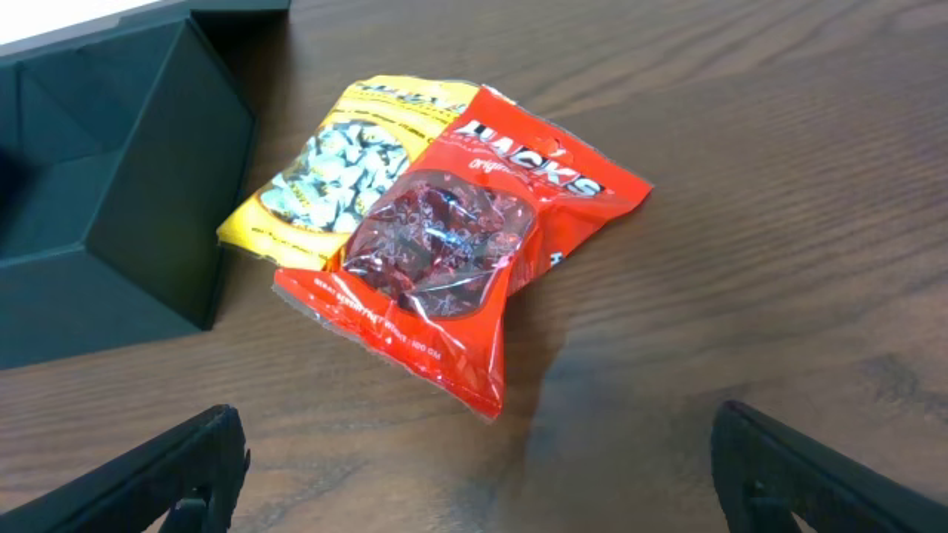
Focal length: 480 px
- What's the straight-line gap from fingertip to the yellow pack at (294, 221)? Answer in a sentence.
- Distance from the claw tips to the yellow pack at (294, 221) is estimated at 19.5 centimeters.
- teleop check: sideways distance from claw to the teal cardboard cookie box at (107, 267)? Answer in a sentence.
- Compared with the fingertips, the teal cardboard cookie box at (107, 267) sits off to the side by 15.3 centimeters to the left.
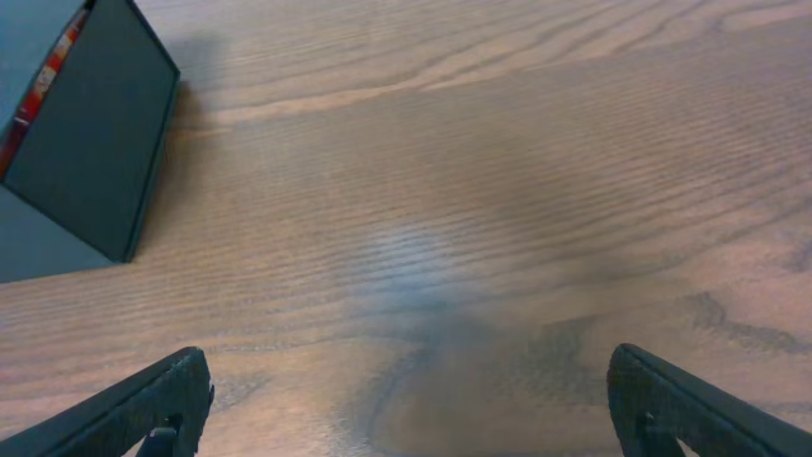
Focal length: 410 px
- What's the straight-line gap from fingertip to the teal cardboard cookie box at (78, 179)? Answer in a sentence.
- Distance from the claw tips to the teal cardboard cookie box at (78, 179) is estimated at 21.5 centimeters.
